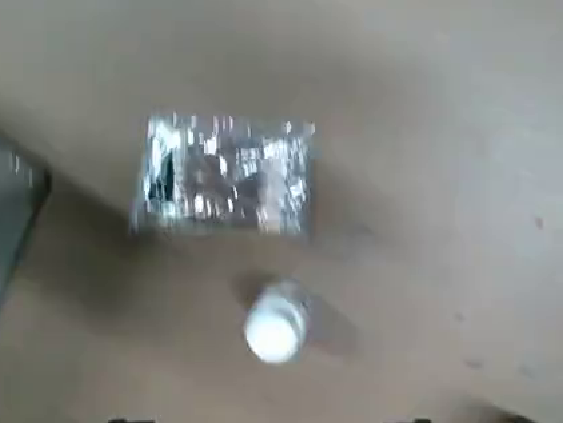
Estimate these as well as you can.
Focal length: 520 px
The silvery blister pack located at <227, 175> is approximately 7.3 centimeters in width.
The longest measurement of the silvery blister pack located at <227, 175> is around 11.7 centimeters.
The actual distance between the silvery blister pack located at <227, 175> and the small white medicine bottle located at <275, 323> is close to 10.7 centimeters.
